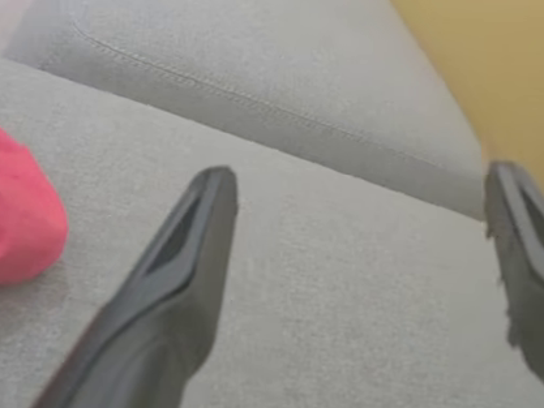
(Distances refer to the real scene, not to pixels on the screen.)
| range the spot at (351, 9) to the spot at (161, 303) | 36.2 in. |
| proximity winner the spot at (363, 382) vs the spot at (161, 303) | The spot at (161, 303). |
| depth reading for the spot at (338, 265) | 15.7 in. |
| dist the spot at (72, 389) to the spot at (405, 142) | 26.1 in. |
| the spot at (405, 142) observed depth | 27.8 in. |
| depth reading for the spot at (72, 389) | 2.9 in. |
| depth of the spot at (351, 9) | 36.9 in. |
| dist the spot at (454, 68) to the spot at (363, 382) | 31.3 in. |
